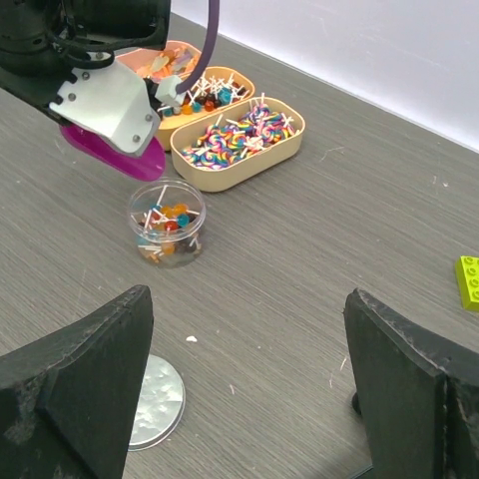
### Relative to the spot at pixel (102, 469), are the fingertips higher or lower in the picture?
higher

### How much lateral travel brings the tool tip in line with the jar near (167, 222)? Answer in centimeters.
left 9 centimetres

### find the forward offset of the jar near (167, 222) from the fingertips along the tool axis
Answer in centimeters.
24 centimetres

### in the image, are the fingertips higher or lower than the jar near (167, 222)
lower

